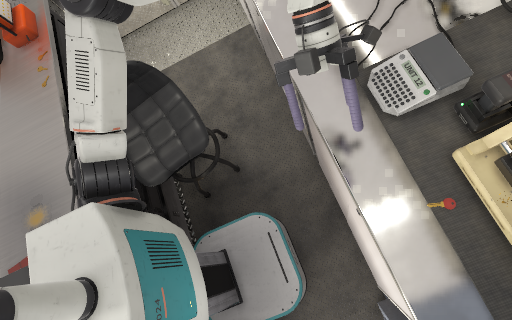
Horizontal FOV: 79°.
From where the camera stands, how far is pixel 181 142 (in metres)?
1.43

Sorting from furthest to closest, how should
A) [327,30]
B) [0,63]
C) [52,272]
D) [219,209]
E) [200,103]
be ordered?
[200,103], [219,209], [0,63], [52,272], [327,30]

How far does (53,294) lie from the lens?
0.43m

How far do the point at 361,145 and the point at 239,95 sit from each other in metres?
1.45

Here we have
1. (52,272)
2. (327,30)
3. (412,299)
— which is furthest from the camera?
(412,299)

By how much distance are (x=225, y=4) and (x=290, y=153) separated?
129.6 cm

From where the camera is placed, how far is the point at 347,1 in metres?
0.87

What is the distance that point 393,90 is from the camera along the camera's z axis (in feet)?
2.41

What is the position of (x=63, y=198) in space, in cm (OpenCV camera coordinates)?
(-67.7, 13.5, 109.1)

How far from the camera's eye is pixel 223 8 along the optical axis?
2.33 metres

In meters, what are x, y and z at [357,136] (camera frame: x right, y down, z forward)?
(0.248, -0.057, 0.759)

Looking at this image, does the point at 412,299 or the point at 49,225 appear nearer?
the point at 49,225

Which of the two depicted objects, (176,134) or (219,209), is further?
(219,209)

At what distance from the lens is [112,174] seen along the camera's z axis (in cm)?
64.0

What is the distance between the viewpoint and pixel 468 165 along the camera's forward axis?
0.64 m

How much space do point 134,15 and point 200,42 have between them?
1.911 ft

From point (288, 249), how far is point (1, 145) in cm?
129.6

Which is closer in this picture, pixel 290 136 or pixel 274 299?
pixel 274 299

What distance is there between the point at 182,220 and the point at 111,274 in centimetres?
142.0

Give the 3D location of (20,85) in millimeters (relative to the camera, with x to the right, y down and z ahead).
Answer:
(-995, -315, 1311)

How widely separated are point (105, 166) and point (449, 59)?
0.78 m

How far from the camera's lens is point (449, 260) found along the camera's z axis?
64.0 cm

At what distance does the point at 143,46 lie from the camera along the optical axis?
244.1cm
